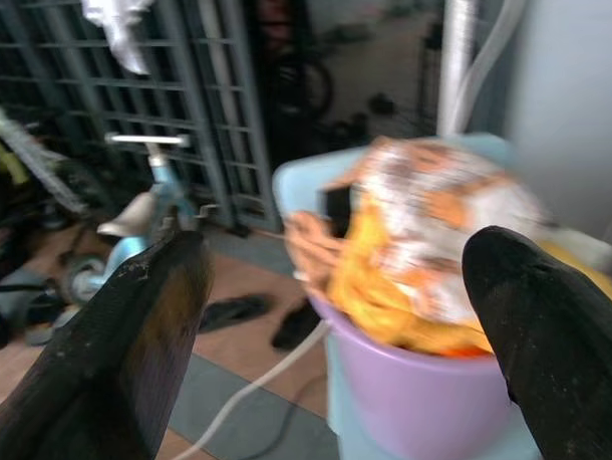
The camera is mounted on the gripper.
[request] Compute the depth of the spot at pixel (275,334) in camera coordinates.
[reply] ~109.4 cm
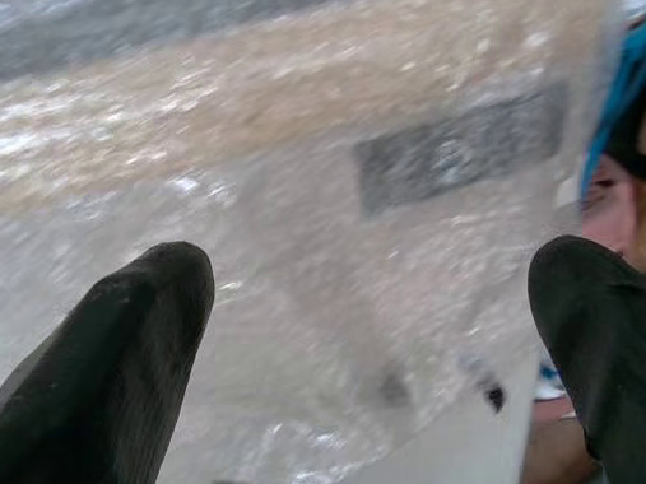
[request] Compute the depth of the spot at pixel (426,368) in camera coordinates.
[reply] ~34.7 cm
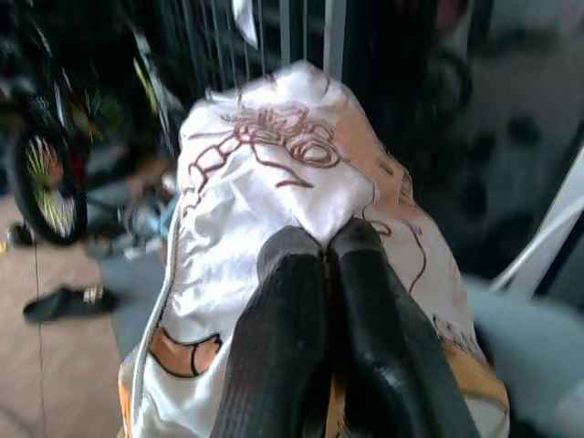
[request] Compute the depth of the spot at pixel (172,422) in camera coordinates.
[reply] ~9.4 cm
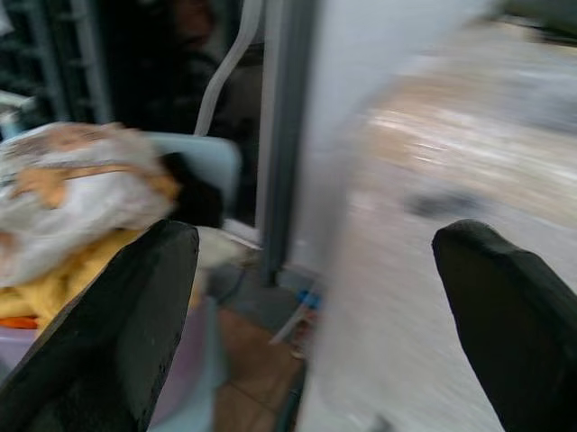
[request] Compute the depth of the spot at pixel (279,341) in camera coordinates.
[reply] ~103.4 cm
